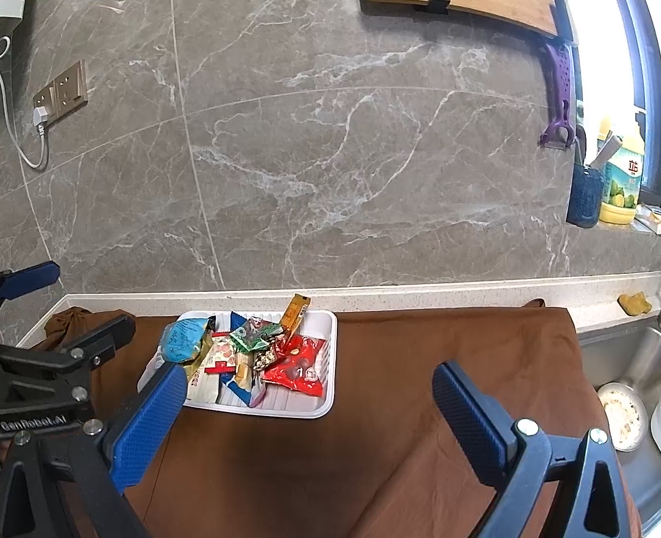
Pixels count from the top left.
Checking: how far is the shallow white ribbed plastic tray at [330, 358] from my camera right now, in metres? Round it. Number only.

0.38

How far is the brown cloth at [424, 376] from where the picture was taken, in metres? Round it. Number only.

0.37

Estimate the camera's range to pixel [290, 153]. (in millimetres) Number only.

375

